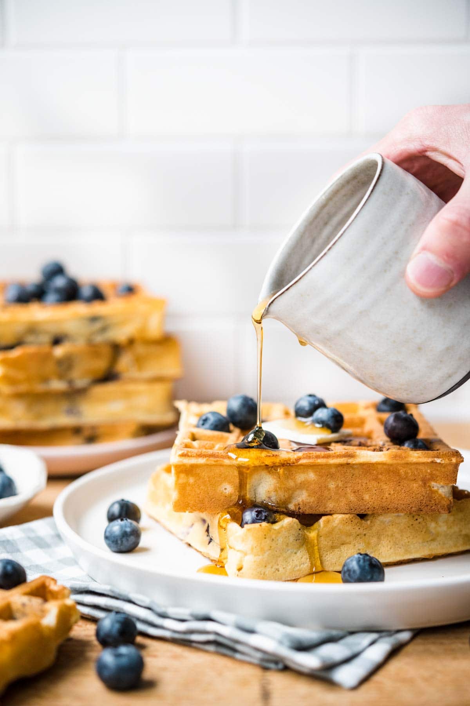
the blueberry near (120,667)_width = 16 mm
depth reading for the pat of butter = 466 mm
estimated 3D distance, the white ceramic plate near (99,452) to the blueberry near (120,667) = 240 mm
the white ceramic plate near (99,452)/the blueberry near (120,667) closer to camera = the blueberry
